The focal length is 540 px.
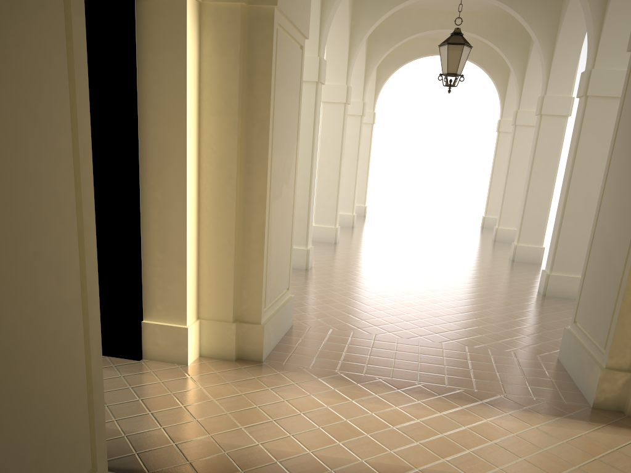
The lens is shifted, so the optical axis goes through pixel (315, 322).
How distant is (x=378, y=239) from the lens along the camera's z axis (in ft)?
52.6

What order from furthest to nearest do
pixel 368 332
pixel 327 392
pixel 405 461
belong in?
pixel 368 332
pixel 327 392
pixel 405 461

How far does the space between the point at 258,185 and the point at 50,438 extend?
369 cm

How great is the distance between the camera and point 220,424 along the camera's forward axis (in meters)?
4.64

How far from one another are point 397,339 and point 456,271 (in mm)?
5488

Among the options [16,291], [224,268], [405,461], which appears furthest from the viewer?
[224,268]

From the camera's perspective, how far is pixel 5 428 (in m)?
2.22

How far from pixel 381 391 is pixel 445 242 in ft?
38.3

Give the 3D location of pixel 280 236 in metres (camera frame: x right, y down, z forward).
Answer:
(-0.42, -1.01, 6.37)

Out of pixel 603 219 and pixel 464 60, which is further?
pixel 464 60

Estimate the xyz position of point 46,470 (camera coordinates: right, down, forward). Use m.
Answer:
(-1.26, 0.69, 2.53)

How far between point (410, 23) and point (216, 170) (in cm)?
1371

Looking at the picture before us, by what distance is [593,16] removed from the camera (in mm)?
9005

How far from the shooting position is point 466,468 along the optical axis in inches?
167

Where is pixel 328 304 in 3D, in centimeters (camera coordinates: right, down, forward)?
(20, -29, 863)

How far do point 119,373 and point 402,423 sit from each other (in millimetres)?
2887

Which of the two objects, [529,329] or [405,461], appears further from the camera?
[529,329]

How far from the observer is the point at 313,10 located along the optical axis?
31.7ft

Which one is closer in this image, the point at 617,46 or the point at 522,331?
the point at 522,331

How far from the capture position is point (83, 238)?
8.52ft

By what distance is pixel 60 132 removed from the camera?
233cm

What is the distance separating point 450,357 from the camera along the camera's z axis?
6661 millimetres

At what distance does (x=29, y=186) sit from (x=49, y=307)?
533 mm
